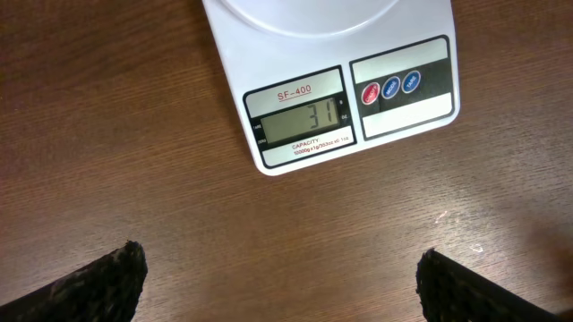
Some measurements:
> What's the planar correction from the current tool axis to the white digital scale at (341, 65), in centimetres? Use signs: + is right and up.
[3.6, 4.5]
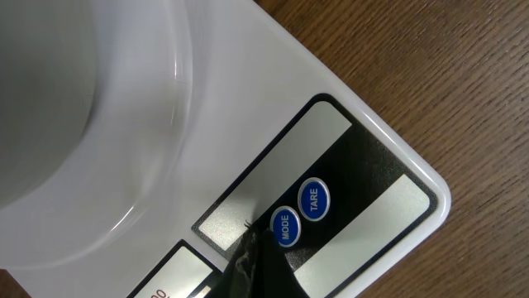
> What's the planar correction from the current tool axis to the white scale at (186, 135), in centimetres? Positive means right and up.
[-2.6, 3.7]
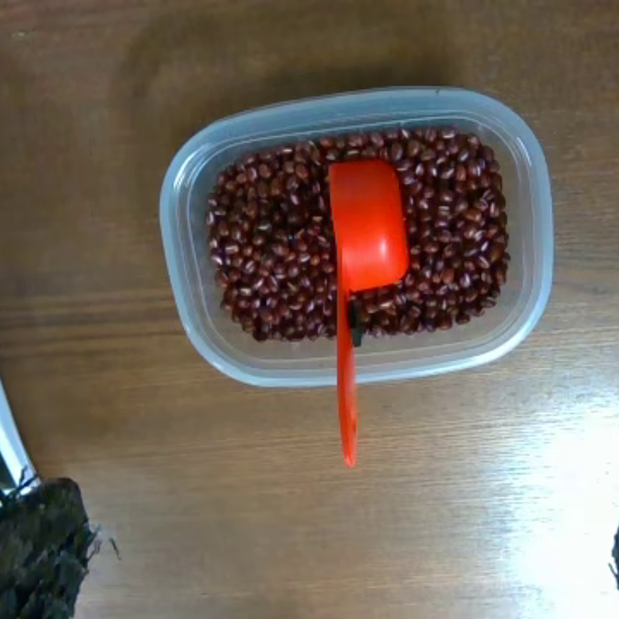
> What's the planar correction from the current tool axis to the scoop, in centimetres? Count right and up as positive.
[0.2, 1.6]
